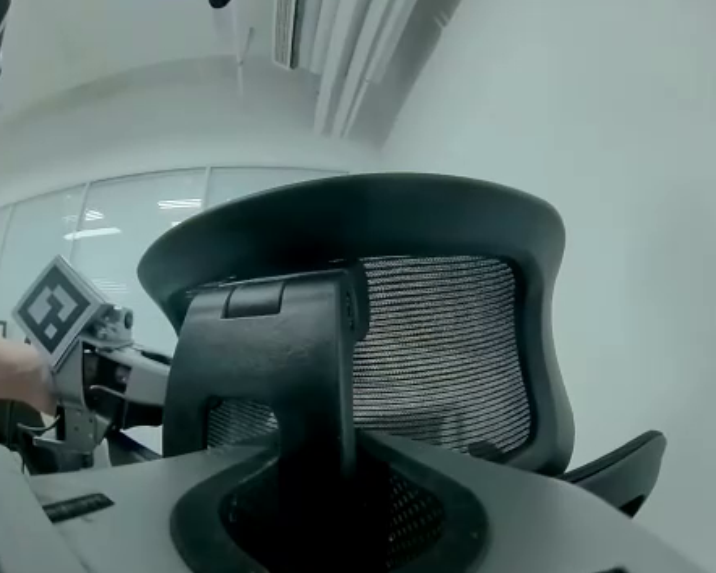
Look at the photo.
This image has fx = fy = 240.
Q1. which one is more distant the point at (451,133) or the point at (391,101)
A1. The point at (391,101).

Q2. What is the Euclidean distance between the point at (412,81) and the point at (274,88)?
A2. ~1.27 m.

Q3. Checking: how far is the point at (247,91) from my camera right now?
A3. ~1.74 m.

Q4. Work out which of the point at (253,122) and the point at (412,81) is closer to the camera.
A4. The point at (412,81).

Q5. depth of the point at (274,88)
A5. ~1.84 m.

Q6. Need depth of the point at (141,322) from the camera.
A6. ~1.23 m.

Q7. Report the point-to-point distance between the point at (451,133) and the point at (247,91).
A7. ~1.85 m.

